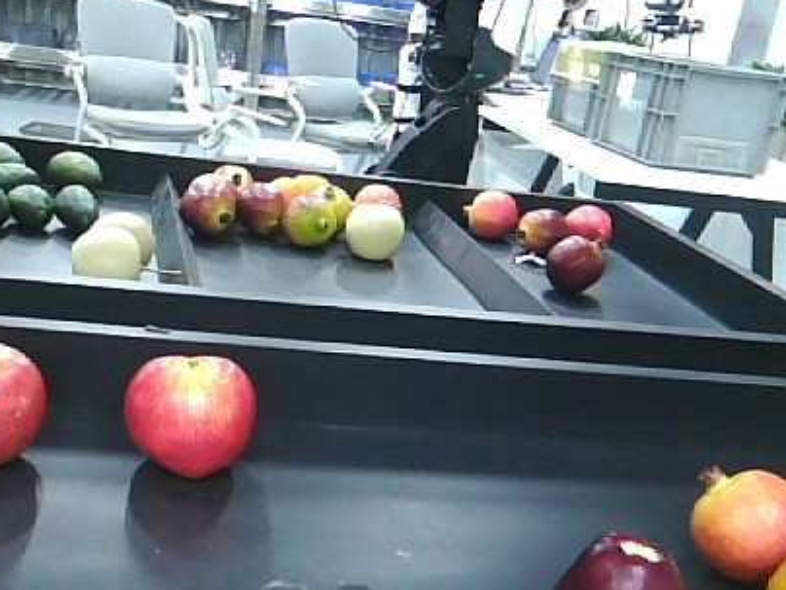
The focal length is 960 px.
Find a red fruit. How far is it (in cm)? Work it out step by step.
Position in the image: (751, 522)
Opposite edges: (750, 581), (755, 470)
Apparent size = √((755 - 750)² + (581 - 470)²) = 111 px
Actual size ≈ 7.8 cm
Distance from the camera = focal length × actual size / apparent size = 960 × 7.8 / 111 = 67.5 cm
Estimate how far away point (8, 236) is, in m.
1.253
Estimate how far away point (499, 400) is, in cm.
86.5
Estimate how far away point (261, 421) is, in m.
0.848
